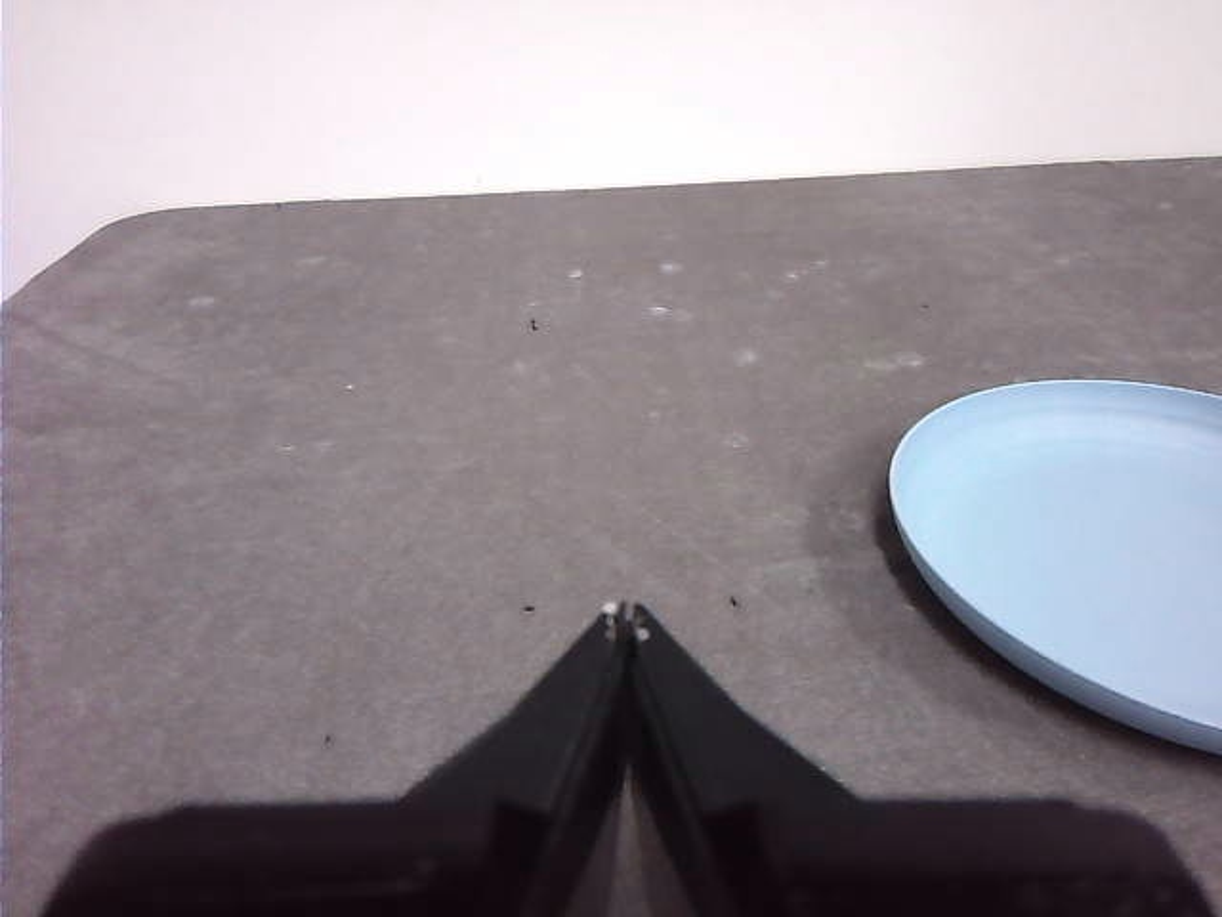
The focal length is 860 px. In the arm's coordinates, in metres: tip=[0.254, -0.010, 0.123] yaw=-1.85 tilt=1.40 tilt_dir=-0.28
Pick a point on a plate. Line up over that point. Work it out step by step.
Plate: at (1070, 537)
Where the gripper would land: below the picture
Error right in the picture ≈ 0.165 m
Error up in the picture ≈ 0.167 m
Picture right, in the arm's axes = (cos(yaw), sin(yaw)) = (cos(-1.85), sin(-1.85)) = (-0.276, -0.961)
Picture up, in the arm's axes = (-sin(yaw), cos(yaw)) = (0.961, -0.276)
Move = error right × picture right + error up × picture up = 0.165 × (-0.276, -0.961) + 0.167 × (0.961, -0.276) = (0.115, -0.205) m
New position = tip + move = (0.254, -0.010) + (0.115, -0.205) = (0.369, -0.215) m
Length of the move = √(0.115² + (-0.205)²) = 0.235 m
Lined up to begin with (within 0.02 m)? 0.235 ≥ 0.02, so no
